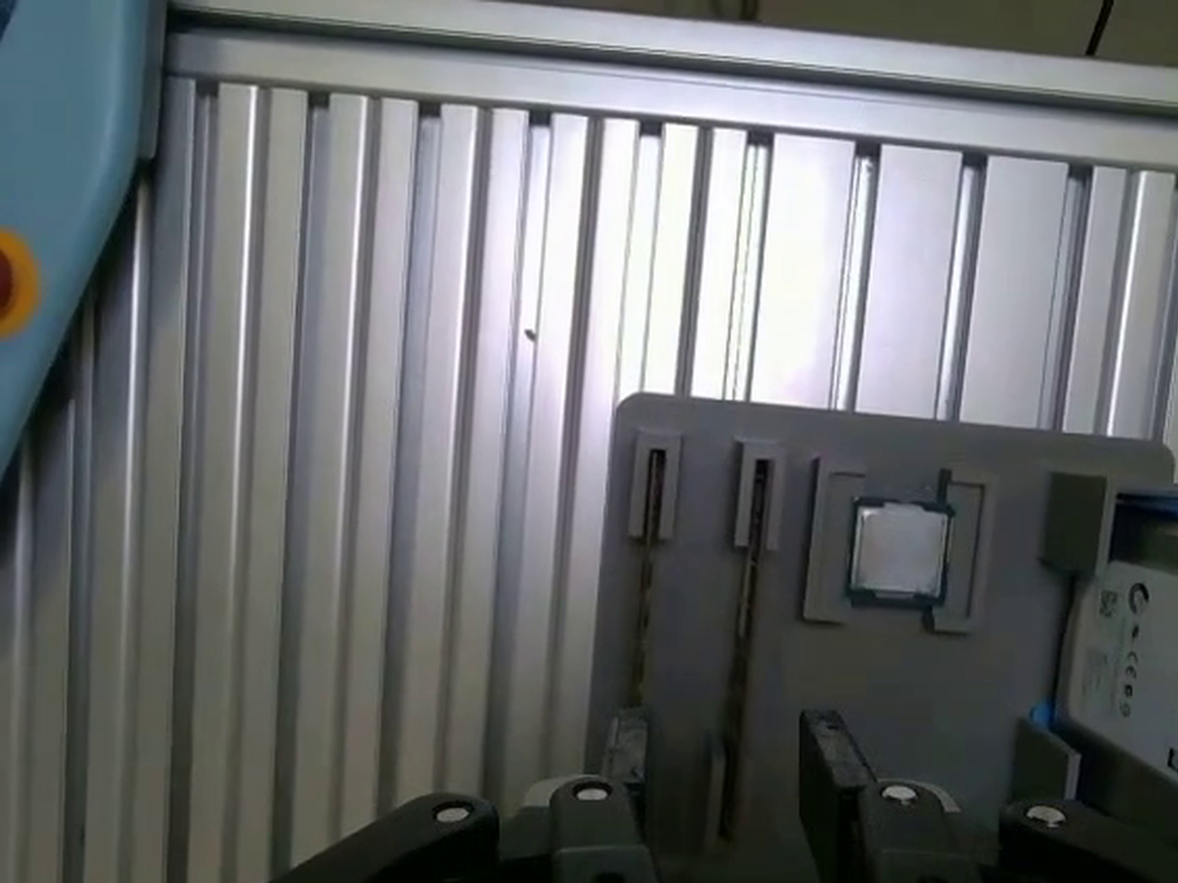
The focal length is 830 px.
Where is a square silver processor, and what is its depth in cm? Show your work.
Location: (900, 550)
Edge pixels: (894, 599), (904, 505)
Size in the image = √((904 − 894)² + (599 − 505)²) = 95 px
True size ≈ 3.3 cm
Distance = focal length × true size / size in the image = 830 × 3.3 / 95 = 28.8 cm
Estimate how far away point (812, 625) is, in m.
0.301
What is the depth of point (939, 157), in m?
0.296
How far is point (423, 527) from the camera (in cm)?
30.7
